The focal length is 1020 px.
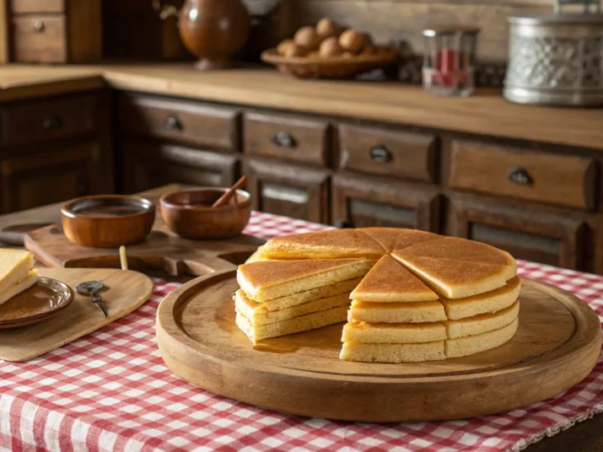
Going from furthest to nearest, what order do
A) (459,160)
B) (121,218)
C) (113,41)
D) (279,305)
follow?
(113,41) > (459,160) > (121,218) > (279,305)

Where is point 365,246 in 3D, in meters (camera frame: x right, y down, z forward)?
(0.08, 0.03, 1.32)

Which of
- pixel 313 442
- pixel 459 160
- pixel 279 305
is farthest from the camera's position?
pixel 459 160

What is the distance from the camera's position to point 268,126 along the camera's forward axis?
3.22 meters

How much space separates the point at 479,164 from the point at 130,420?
1.87 m

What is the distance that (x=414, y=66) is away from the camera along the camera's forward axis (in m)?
3.48

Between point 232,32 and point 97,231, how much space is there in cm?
214

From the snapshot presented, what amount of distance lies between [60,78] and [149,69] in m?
0.37

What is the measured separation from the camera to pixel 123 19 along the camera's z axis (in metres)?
4.17

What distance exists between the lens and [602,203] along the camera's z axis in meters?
2.56

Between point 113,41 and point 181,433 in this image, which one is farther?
point 113,41

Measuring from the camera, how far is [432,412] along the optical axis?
1.05 meters

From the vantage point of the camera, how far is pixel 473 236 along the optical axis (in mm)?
2841

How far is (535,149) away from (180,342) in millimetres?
1691

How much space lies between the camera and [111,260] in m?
1.60

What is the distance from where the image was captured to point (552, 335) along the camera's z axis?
47.7 inches

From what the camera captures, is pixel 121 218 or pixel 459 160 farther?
pixel 459 160

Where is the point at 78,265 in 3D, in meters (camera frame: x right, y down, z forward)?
(-0.35, 0.06, 1.59)

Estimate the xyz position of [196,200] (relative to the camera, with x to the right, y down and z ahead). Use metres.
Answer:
(-0.18, -0.04, 1.76)

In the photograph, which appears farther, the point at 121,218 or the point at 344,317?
the point at 121,218

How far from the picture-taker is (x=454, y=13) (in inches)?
134

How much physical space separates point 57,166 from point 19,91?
0.33 metres

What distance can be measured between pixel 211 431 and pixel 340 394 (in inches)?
5.3
